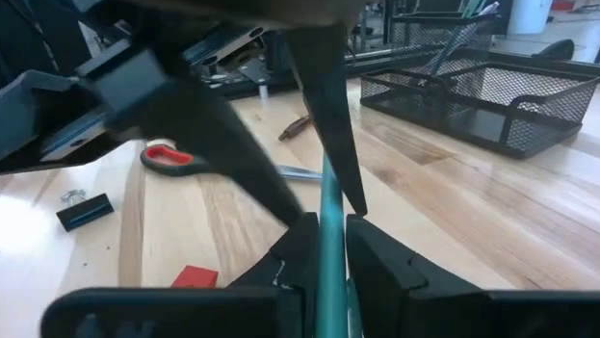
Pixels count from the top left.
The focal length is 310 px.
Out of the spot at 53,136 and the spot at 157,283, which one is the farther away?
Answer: the spot at 157,283
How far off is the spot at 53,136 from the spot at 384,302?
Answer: 12.3 centimeters
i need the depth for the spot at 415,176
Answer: 25.1 centimeters
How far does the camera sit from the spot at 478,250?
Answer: 17.8 centimeters
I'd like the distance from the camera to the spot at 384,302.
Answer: 6.8 centimeters
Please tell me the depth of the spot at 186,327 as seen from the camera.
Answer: 3.6 centimeters
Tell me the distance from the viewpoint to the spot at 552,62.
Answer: 47.4 centimeters
